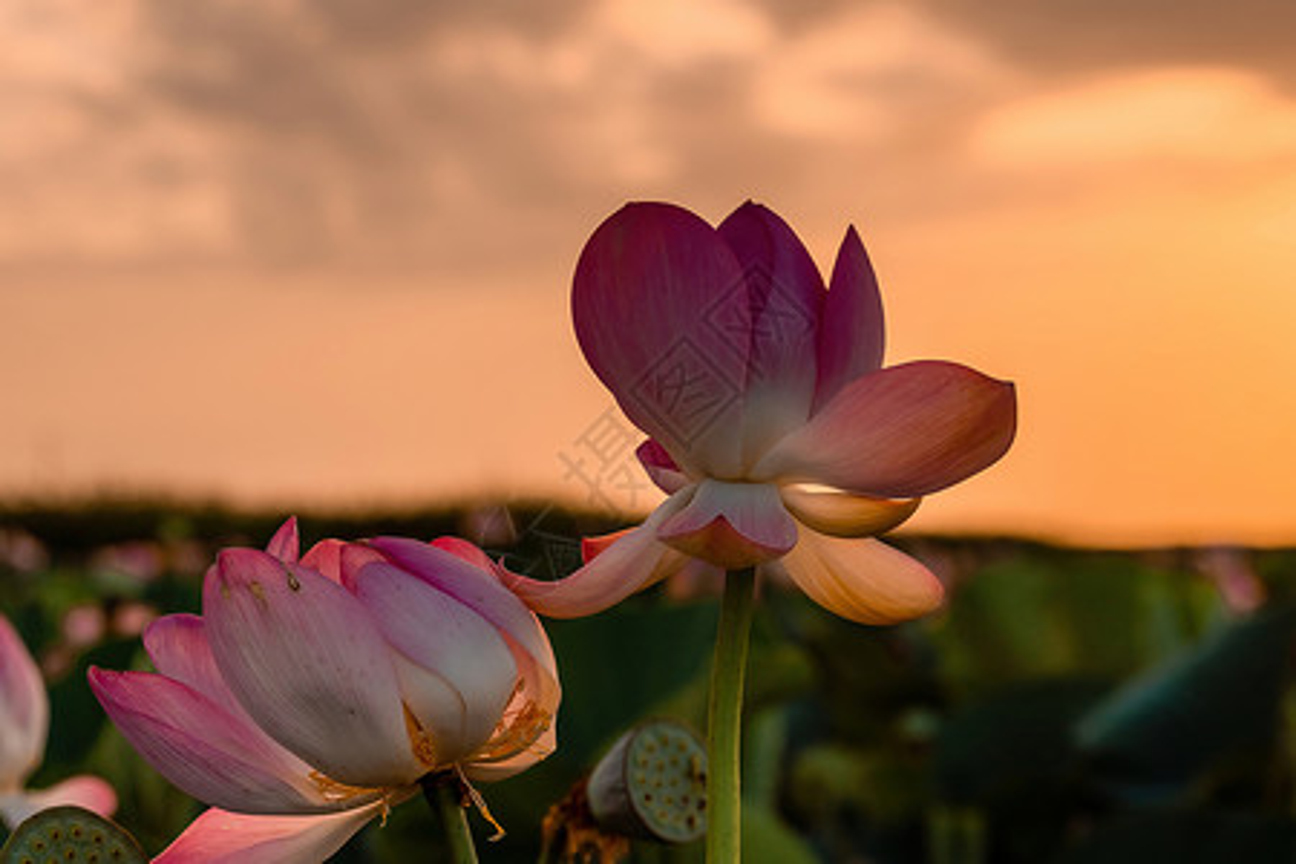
Depth to the lotus seed pod at <652, 784>, please. -> 100.4 cm
Estimate the true distance between the open lotus blossom at <764, 416> and the lotus seed pod at <652, 784>. -> 18.1 cm
So how far away from us is the open lotus blossom at <764, 416> in this picture? -> 90.8 cm
How far does pixel <361, 565> lie from the point of view of this shot? -> 88.6 cm
i need the depth for pixel <456, 658> -> 88.0 cm
how far away is pixel <649, 349> from the camera in this shot -> 86.1 cm
